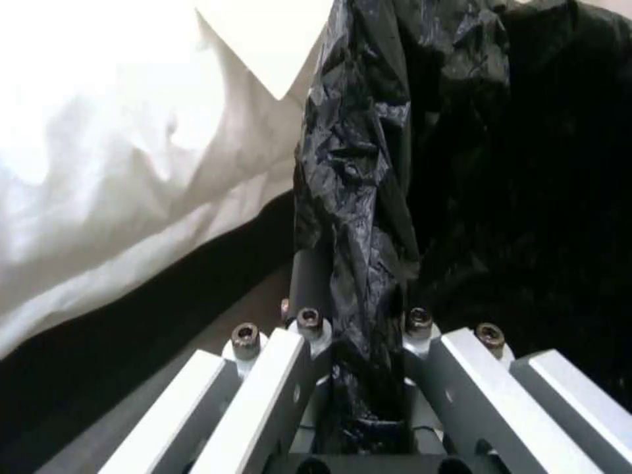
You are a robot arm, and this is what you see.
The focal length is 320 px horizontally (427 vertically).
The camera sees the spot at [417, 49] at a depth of fourteen centimetres.
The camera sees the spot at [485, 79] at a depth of fifteen centimetres.
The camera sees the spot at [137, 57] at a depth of twenty-nine centimetres.
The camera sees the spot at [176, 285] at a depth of forty-one centimetres.
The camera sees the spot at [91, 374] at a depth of thirty-five centimetres.
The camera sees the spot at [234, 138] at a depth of thirty-seven centimetres.
